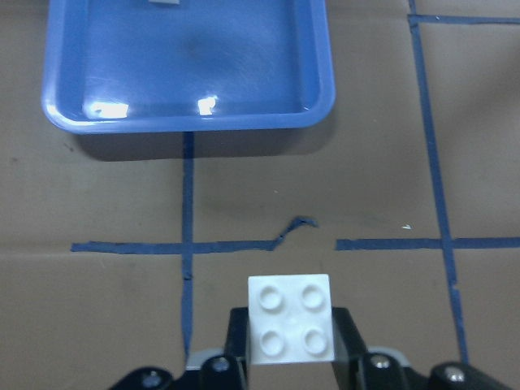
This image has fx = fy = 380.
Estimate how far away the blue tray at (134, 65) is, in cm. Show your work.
True span ≈ 26.2 cm
Edge pixels: (45, 67), (331, 67)
Span in pixels = 331 - 45 = 286 px
Distance from the camera = focal length × true span / span in pixels = 380 × 26.2 / 286 = 34.8 cm
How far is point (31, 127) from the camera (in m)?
0.360
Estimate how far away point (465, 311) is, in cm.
33.4
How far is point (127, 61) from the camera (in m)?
0.380
